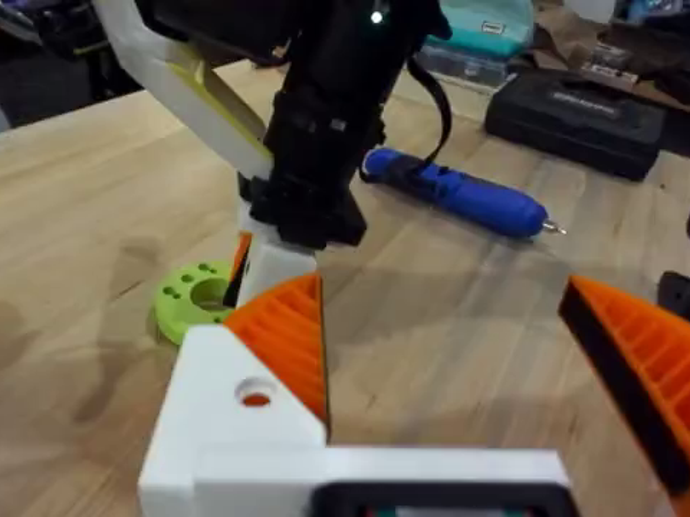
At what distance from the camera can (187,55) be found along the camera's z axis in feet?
0.848

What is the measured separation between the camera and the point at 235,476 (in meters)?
0.084

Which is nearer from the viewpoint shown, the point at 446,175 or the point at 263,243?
the point at 263,243

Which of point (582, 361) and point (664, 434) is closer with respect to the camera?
point (664, 434)

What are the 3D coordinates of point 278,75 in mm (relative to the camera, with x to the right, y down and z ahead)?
(-112, -305, 872)

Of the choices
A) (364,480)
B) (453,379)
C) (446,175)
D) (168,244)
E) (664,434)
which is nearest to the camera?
(364,480)

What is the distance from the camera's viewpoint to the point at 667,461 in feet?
0.379

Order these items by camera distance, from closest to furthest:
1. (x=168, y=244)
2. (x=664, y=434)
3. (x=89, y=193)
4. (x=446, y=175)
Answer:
(x=664, y=434) → (x=168, y=244) → (x=89, y=193) → (x=446, y=175)

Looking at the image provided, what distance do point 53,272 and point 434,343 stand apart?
0.313m

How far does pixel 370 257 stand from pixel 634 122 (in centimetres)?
51.2

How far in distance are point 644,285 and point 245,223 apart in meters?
0.424

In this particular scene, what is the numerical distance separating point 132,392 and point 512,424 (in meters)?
0.257

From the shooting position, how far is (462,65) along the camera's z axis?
995 millimetres

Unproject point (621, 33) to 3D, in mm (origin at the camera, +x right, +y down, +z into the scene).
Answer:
(745, -607, 1454)

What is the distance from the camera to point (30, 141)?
58.3 centimetres

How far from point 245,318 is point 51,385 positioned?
0.266m

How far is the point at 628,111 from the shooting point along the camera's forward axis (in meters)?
0.809

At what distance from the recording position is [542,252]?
1.806 ft

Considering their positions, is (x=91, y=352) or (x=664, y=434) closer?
(x=664, y=434)

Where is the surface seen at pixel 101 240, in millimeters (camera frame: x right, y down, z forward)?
(-218, -16, 460)

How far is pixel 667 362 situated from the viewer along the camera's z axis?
5.11 inches

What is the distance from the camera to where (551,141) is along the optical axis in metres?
0.759

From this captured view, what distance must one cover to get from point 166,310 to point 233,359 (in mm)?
279
